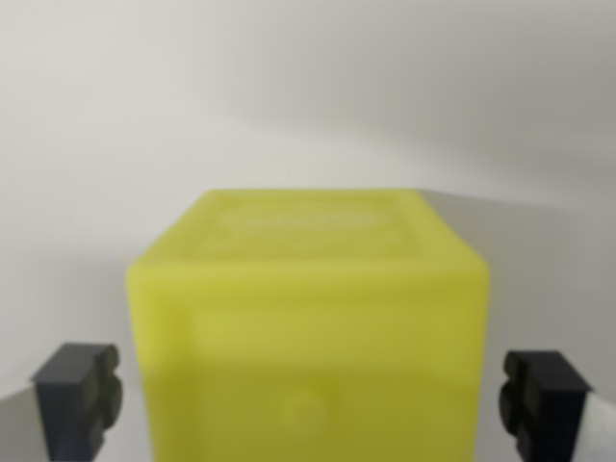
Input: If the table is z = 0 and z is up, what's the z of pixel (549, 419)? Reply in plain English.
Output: Its height is 1.8 inches.
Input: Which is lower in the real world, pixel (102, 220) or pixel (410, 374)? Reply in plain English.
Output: It's pixel (102, 220).
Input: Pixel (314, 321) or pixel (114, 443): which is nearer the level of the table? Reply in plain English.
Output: Pixel (114, 443) is lower.
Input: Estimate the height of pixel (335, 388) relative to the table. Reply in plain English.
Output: Its height is 2.0 inches.
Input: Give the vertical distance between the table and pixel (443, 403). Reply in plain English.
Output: It's 2.0 inches up.
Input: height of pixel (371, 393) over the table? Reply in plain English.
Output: Its height is 2.0 inches.
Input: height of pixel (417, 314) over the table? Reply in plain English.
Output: It's 2.0 inches up.
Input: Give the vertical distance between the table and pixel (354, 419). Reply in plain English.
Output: It's 2.0 inches up.
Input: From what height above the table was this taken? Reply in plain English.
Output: The camera is at 4.8 inches.
